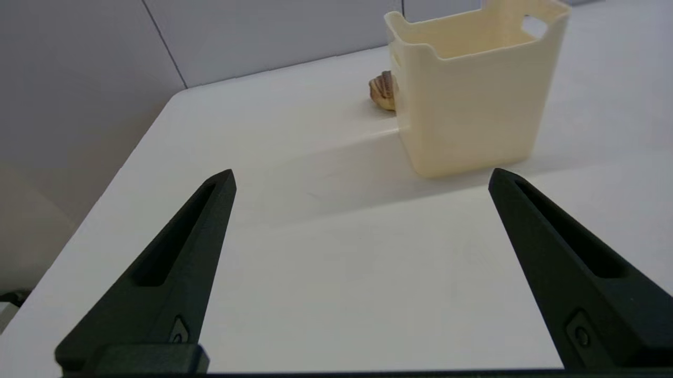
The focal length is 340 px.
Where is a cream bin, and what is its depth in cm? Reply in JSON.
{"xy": [473, 111], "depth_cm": 26.8}
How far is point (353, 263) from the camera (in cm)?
25.8
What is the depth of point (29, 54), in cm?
53.2
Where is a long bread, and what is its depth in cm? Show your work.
Pixel: (383, 90)
Endpoints: (380, 74), (383, 109)
Apparent size = sqrt((383 - 380)**2 + (109 - 74)**2) = 35 px
Physical size ~ 4.2 cm
Distance from the camera = focal length * physical size / apparent size = 340 * 4.2 / 35 = 40.8 cm
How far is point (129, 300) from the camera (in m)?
0.069
